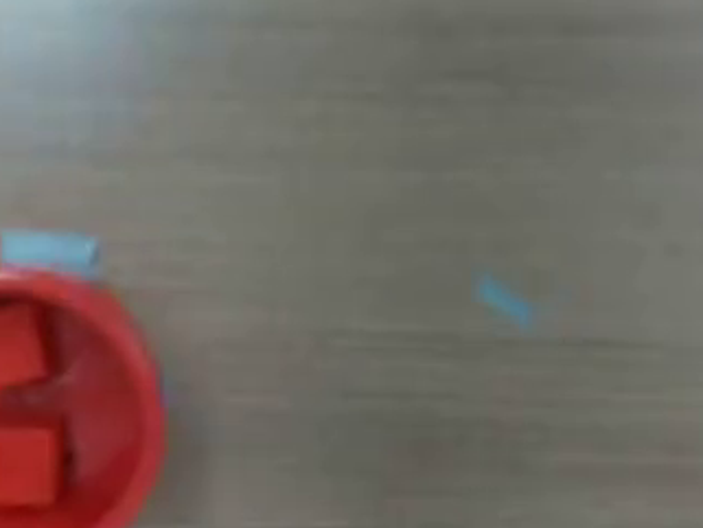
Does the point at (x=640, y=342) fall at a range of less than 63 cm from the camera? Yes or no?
Yes.
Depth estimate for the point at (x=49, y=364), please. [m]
About 0.442 m.
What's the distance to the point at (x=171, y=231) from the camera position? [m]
About 0.461 m.
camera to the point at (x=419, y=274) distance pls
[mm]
About 473 mm.
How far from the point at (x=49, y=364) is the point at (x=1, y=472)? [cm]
About 3.8 cm.
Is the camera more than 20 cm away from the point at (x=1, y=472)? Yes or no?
Yes.
